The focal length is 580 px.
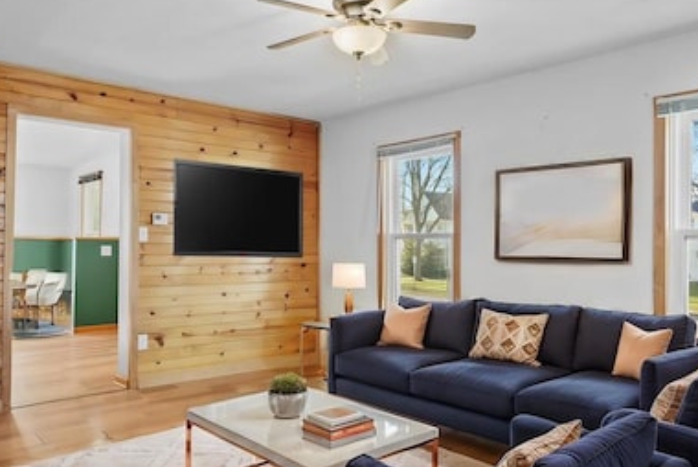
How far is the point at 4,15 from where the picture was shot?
3.11m

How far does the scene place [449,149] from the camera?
16.0 feet

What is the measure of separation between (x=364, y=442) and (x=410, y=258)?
2909 mm

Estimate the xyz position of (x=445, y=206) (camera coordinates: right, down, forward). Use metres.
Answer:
(0.80, -0.22, 4.99)

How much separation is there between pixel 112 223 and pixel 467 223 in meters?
5.55

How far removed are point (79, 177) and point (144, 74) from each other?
18.9 ft

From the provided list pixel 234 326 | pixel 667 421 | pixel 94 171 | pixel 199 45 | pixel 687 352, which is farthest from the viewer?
pixel 94 171

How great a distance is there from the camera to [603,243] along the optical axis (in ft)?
12.9

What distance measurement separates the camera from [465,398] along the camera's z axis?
3.34 metres

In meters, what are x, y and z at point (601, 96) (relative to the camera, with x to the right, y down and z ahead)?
(1.63, -0.89, 3.97)

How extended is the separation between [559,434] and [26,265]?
857 centimetres

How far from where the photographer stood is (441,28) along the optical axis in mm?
2763

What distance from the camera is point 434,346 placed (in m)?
4.20

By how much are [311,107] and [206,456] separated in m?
3.29

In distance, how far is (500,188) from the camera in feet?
14.7

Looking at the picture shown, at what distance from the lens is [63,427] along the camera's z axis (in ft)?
11.8

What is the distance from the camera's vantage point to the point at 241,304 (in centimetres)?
537

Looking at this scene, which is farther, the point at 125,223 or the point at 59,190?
the point at 59,190

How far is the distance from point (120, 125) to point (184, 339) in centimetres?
188

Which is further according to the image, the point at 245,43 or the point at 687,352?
the point at 245,43

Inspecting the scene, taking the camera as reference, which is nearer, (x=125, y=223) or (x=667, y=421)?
(x=667, y=421)

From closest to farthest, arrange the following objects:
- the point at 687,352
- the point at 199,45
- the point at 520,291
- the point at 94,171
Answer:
the point at 687,352 → the point at 199,45 → the point at 520,291 → the point at 94,171

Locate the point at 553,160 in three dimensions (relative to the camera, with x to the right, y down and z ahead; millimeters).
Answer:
(1414, -502, 4201)
